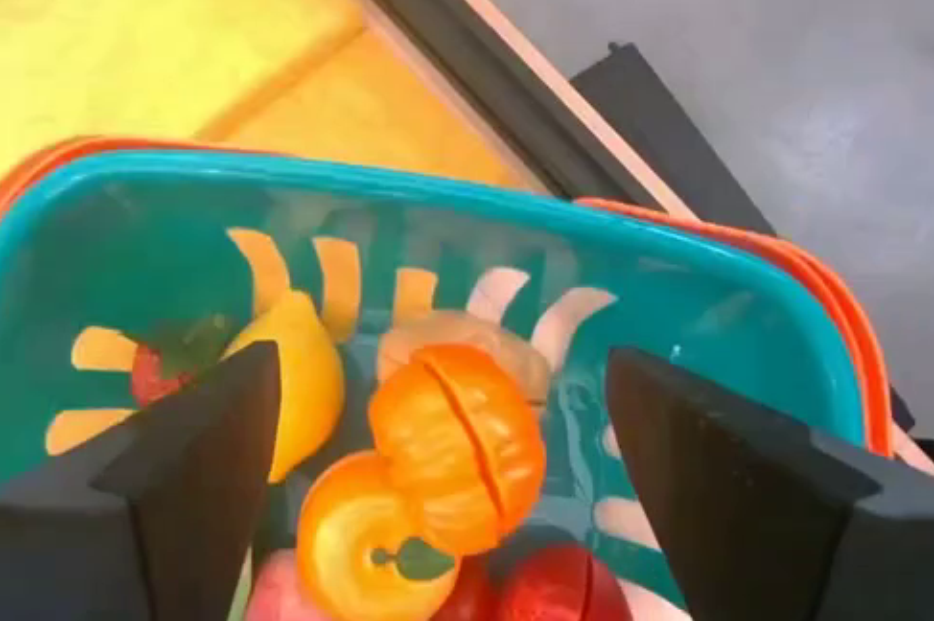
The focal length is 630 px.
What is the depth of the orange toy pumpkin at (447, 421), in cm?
16.1
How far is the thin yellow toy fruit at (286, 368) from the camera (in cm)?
20.4
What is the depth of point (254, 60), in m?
0.251
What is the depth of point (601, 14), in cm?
115.3
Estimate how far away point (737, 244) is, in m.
0.141
